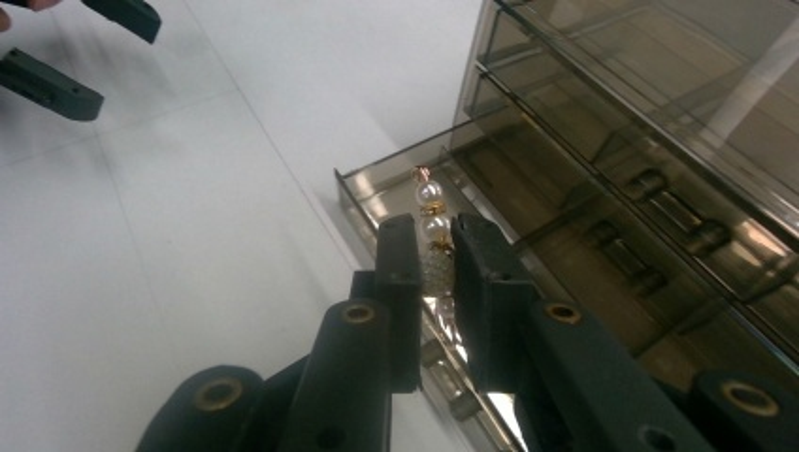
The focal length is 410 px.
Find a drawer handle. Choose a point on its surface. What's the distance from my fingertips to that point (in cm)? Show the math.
Where the fingertips would meet: pixel (431, 249), depth ~ 11.2 cm
Drawer handle: pixel (705, 232), depth ~ 13.5 cm
Forward = object depth - fingertip depth = 13.5 - 11.2 = 2.3 cm
Right of the fingertips ~ 9.3 cm
Down from the fingertips ~ -0.4 cm
Straight-line distance = sqrt(forward**2 + right**2 + down**2) = sqrt(2.3**2 + 9.3**2 + (-0.4)**2) = 9.6 cm
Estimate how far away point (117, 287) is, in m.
0.20
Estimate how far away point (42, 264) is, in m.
0.21
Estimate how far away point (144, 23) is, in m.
0.26
